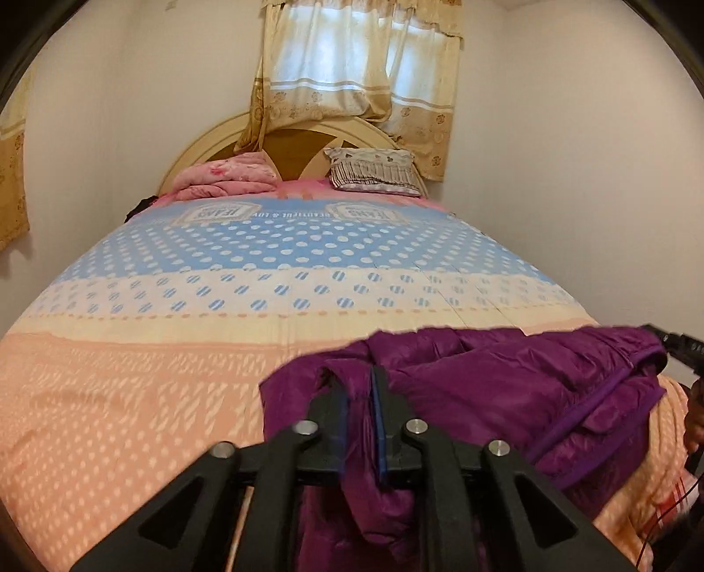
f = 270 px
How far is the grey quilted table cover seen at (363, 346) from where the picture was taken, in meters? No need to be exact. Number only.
Not visible
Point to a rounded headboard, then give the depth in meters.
(304, 145), 1.47 metres
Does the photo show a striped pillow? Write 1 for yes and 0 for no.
1
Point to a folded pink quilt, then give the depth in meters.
(229, 175), 1.11 metres
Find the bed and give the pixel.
(185, 317)
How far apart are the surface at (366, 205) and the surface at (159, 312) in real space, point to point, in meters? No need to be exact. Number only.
0.96
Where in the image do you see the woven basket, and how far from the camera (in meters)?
Not in view
